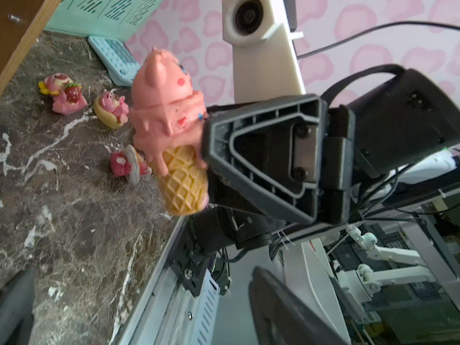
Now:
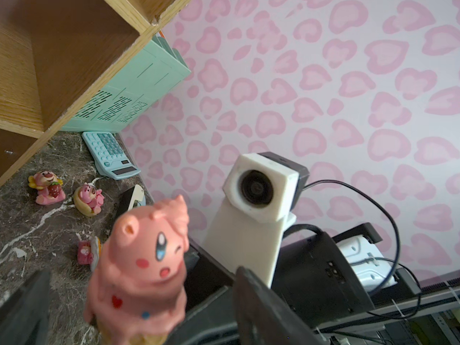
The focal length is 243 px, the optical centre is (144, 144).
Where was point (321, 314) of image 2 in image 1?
moved
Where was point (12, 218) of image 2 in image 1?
[31, 128]
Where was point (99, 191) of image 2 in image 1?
[122, 99]
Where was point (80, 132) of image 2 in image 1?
[86, 37]
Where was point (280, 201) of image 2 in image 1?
moved
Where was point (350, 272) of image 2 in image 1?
moved
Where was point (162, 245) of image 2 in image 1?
moved
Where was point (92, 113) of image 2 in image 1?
[99, 5]
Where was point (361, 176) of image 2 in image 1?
[414, 54]
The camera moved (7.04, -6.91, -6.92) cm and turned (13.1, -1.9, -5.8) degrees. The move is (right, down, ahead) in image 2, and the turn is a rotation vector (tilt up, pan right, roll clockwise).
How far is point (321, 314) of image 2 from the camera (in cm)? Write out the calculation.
In image 1: it moved, so can't triangulate
Depth by eye ≈ 18.7 cm
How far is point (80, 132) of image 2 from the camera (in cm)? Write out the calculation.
In image 1: (86, 37)
Lens distortion: small, but non-square pixels can throw off triangulation
Depth by eye ≈ 60.4 cm
